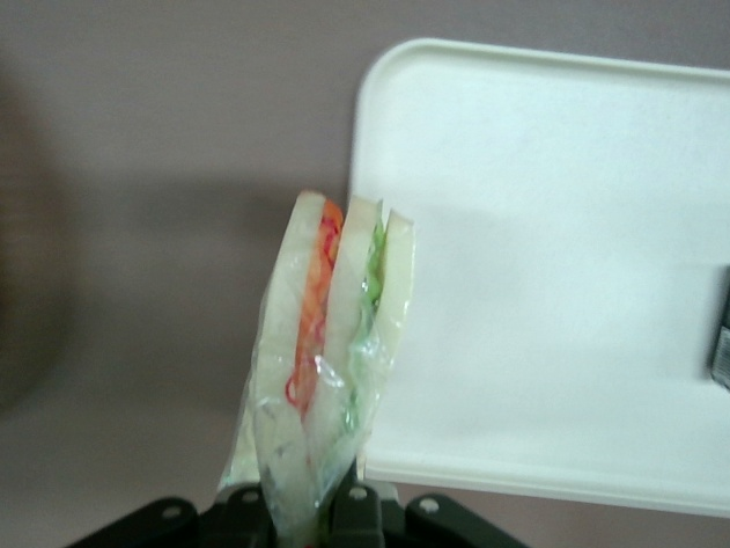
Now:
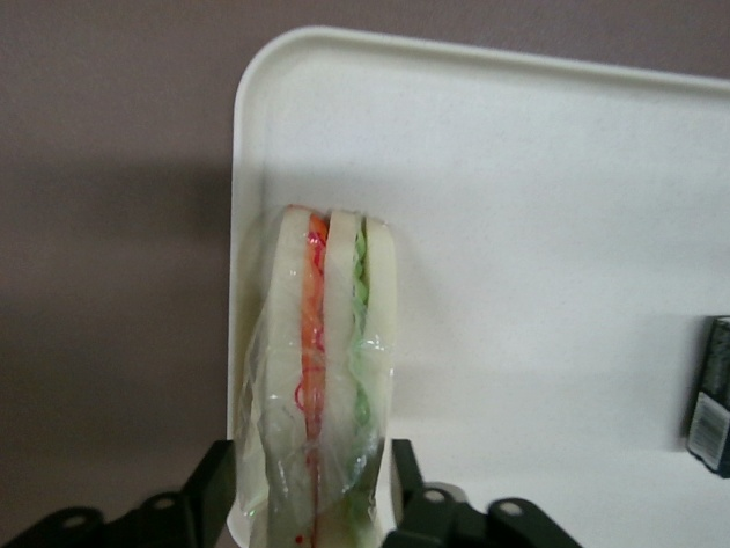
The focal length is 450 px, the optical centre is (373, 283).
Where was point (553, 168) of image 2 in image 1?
[602, 145]
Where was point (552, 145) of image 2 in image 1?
[601, 126]
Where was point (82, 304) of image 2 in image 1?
[228, 255]
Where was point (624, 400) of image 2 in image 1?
[658, 336]
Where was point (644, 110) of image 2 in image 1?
[677, 98]
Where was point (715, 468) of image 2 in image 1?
out of view
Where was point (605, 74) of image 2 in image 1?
[645, 70]
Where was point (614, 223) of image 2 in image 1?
[651, 188]
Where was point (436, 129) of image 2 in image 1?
[510, 115]
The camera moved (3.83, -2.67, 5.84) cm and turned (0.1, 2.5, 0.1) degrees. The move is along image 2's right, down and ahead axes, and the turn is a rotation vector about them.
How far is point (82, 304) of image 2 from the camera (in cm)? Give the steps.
In image 1: (228, 255)
Lens distortion: small
Corrected for the turn = (228, 255) rotated by (-0.1, -2.5, -0.1) degrees = (206, 256)
Parallax in x = 206 - 82 = 124 px
Pixels from centre = 206 - 373 = -167 px
Depth = (focal length × move right - pixels from centre × move ahead) / parallax = (450 × 3.83 - (-167) × 5.84) / 124 = (1723.5 - (-975.28)) / 124 = 2698.78 / 124 = 21.8 cm
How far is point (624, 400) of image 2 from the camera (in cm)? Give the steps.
In image 1: (658, 336)
Lens distortion: small
Corrected for the turn = (658, 336) rotated by (-0.1, -2.5, -0.1) degrees = (631, 335)
Parallax in y = 335 - 400 = -65 px
Pixels from centre = 335 - 283 = 52 px
Depth = (focal length × move down - pixels from centre × move ahead) / parallax = (450 × (-2.67) - 52 × 5.84) / (-65) = (-1201.5 - 303.68) / (-65) = -1505.18 / (-65) = 23.2 cm
